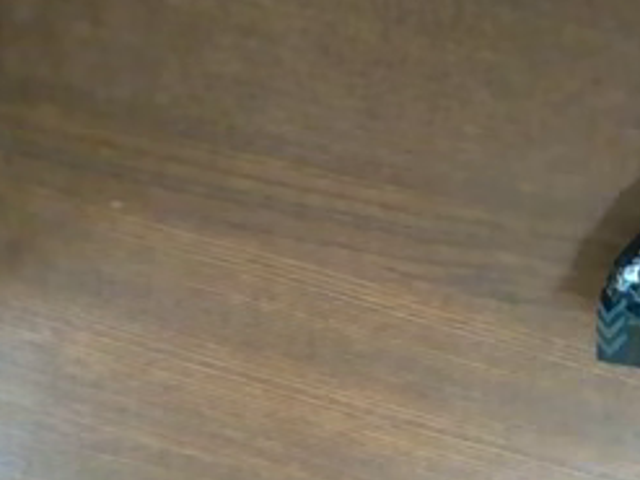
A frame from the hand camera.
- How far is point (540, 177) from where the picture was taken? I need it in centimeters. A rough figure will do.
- 35 centimeters.
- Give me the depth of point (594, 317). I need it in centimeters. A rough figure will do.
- 36 centimeters.
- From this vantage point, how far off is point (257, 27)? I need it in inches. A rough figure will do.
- 14 inches.
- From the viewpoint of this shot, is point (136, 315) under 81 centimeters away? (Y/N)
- Y.
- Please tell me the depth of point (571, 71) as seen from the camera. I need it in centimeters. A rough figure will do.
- 35 centimeters.
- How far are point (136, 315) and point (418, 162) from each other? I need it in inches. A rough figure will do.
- 5 inches.
